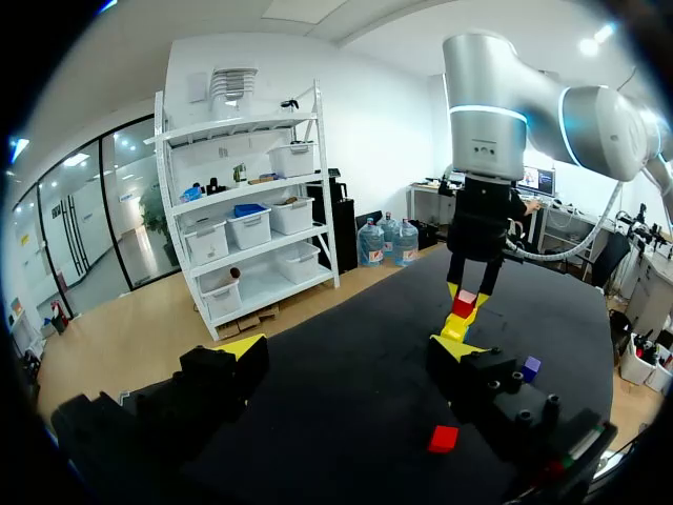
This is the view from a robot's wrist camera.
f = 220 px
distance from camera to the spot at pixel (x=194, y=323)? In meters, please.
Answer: 1.44 m.
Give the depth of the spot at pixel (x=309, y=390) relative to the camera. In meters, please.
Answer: 0.30 m.
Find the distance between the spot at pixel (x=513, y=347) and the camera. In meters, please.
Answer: 0.31 m.
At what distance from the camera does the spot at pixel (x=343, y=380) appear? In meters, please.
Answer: 0.32 m.
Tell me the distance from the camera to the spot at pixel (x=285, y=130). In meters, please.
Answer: 1.65 m.
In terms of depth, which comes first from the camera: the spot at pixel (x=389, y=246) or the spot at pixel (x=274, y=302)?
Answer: The spot at pixel (x=274, y=302).
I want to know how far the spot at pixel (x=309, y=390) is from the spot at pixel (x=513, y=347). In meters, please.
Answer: 0.38 m.
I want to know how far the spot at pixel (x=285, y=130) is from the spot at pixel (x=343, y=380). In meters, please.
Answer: 1.93 m.
